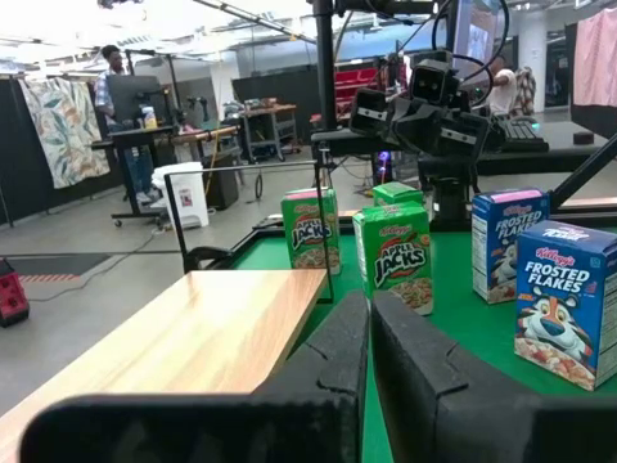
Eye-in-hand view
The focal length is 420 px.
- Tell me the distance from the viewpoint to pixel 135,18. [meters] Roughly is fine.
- 5.08 m
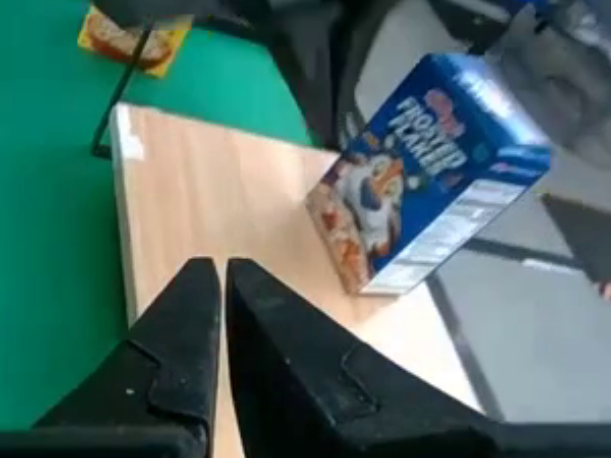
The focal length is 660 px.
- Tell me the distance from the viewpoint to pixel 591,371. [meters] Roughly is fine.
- 2.09 m
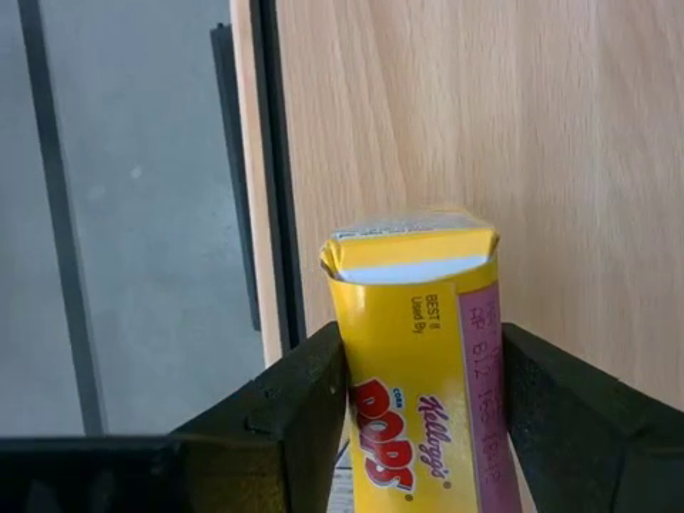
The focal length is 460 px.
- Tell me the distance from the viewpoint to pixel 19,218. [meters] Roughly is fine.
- 1.44 m
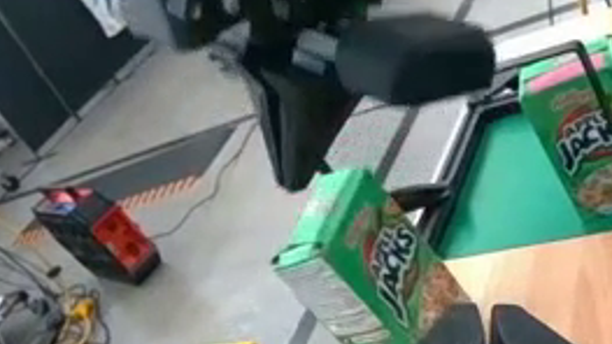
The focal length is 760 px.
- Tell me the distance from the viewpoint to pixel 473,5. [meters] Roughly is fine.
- 3.50 m
